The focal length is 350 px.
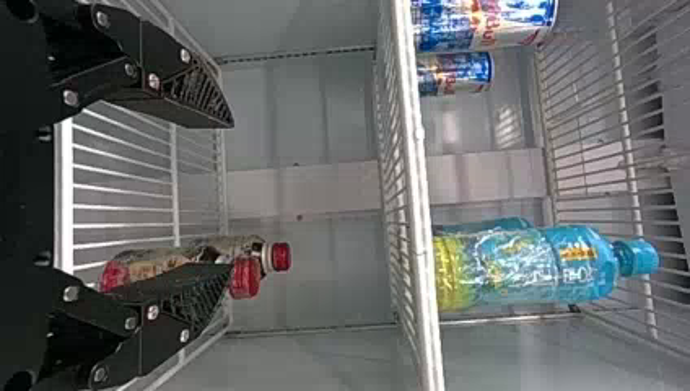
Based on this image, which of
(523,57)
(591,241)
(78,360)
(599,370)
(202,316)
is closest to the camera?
(78,360)

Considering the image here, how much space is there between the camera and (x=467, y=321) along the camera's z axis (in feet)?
1.83

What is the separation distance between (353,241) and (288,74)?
0.33 meters

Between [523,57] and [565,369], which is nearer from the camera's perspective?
[565,369]

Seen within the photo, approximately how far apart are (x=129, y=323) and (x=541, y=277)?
0.967 ft

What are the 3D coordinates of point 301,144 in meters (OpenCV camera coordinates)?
(-0.088, -0.090, 0.639)

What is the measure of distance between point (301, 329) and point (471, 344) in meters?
0.27

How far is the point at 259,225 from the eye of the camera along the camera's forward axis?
62.5cm

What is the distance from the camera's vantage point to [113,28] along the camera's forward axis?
0.362ft

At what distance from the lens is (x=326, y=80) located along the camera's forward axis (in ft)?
2.10

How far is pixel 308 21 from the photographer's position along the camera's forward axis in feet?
1.69

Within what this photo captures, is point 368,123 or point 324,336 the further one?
point 368,123

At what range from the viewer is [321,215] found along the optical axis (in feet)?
2.01

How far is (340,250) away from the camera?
623 millimetres

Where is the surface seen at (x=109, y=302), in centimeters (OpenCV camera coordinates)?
(-7.4, 3.3, 10.8)

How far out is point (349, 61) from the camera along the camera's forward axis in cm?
63.3

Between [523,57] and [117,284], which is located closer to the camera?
[117,284]

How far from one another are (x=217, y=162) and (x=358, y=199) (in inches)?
10.00

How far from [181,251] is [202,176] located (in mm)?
316

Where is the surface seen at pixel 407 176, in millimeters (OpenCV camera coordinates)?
(43, -13, 267)

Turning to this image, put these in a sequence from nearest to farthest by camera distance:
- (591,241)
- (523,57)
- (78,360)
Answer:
(78,360) → (591,241) → (523,57)

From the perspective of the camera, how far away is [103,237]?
0.53m

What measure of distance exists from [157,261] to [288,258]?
0.18m
